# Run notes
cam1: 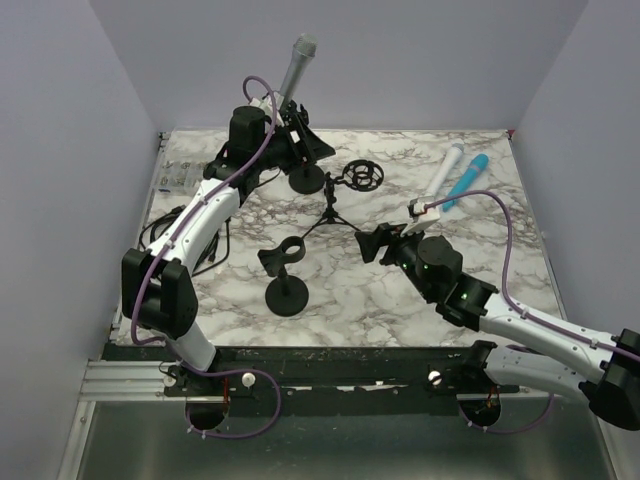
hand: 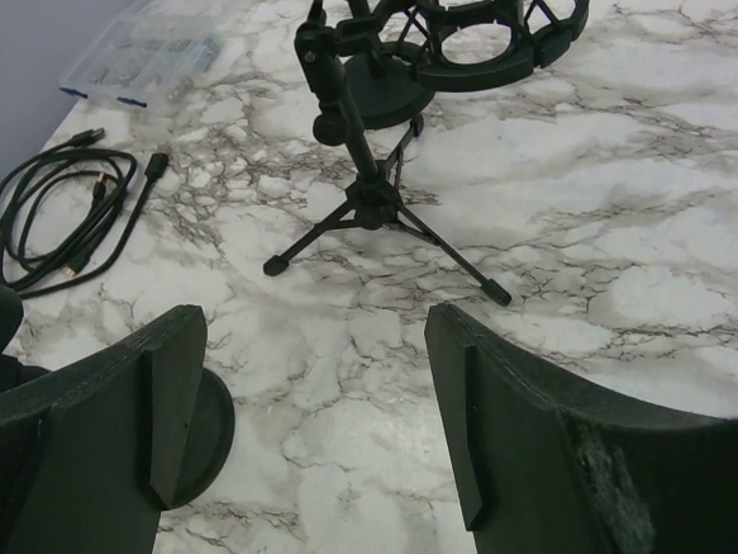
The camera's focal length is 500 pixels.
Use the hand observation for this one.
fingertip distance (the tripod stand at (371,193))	22.2 cm
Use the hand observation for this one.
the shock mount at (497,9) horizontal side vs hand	Right
